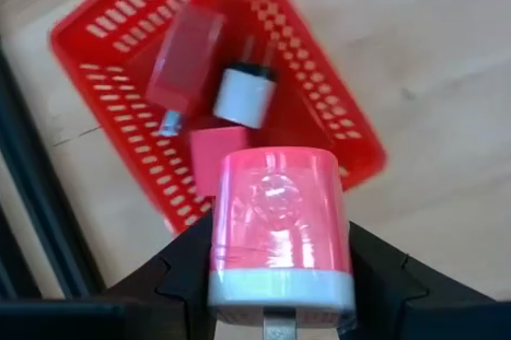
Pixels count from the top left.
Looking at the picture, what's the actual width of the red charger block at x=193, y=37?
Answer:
My estimate is 28 millimeters.
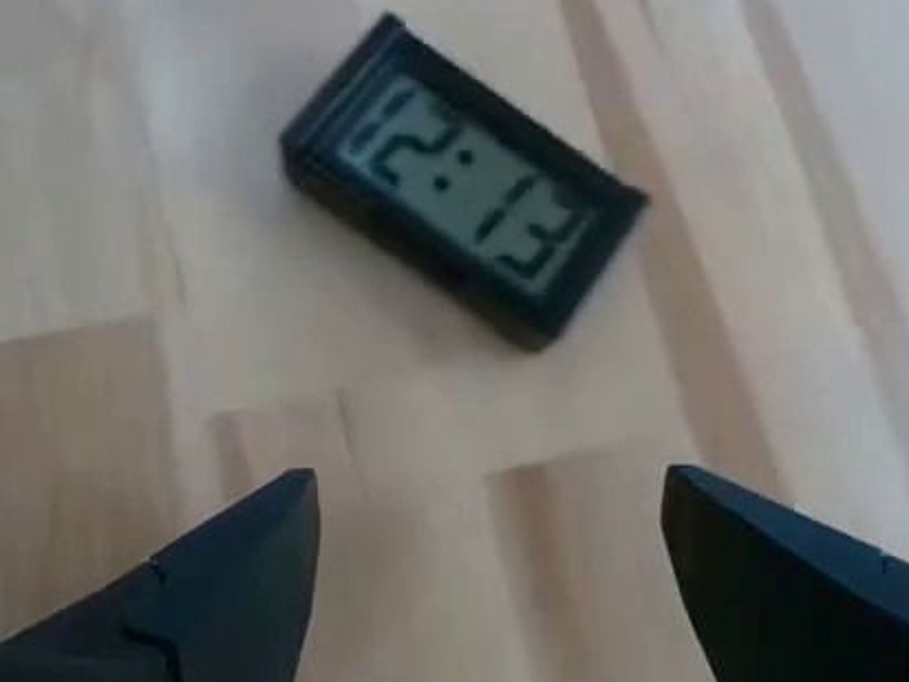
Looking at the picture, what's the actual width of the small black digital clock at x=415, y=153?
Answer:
My estimate is 35 millimeters.
